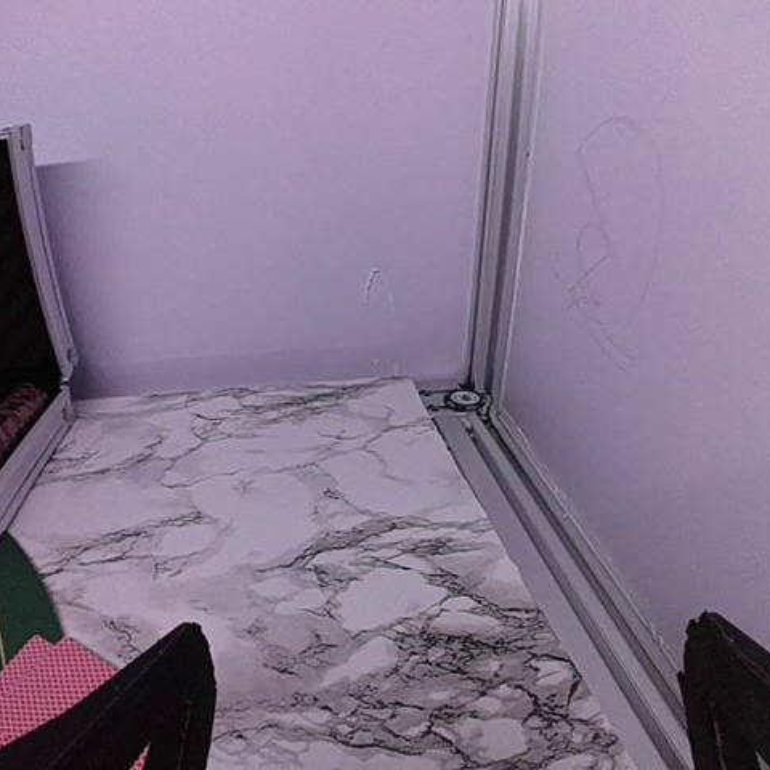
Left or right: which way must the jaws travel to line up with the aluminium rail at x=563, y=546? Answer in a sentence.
Horizontally, the aluminium rail at x=563, y=546 is offset from the gripper to the right.
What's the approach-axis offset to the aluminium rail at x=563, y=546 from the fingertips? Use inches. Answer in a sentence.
Along where the gripper points, the separation between its tips and the aluminium rail at x=563, y=546 is 8 inches.
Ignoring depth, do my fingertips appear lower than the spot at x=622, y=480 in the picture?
Yes.
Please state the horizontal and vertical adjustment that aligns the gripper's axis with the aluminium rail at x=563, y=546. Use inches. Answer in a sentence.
The alignment correction needed for the aluminium rail at x=563, y=546 in the gripper's frame is 3 inches right and 7 inches down.
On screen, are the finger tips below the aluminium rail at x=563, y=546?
Yes.
